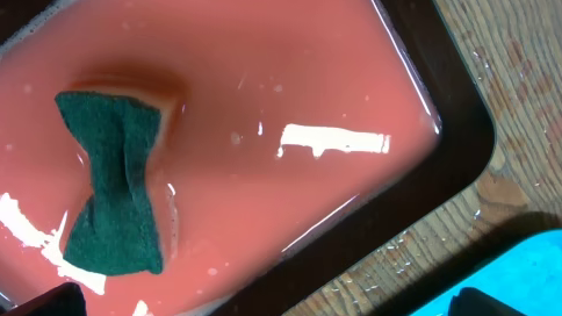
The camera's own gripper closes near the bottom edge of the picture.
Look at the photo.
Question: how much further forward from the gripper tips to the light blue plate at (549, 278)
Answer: About 13.3 centimetres

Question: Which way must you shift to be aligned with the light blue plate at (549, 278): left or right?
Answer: Right

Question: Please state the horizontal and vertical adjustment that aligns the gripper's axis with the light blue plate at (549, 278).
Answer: Right by 20.0 centimetres, down by 11.2 centimetres

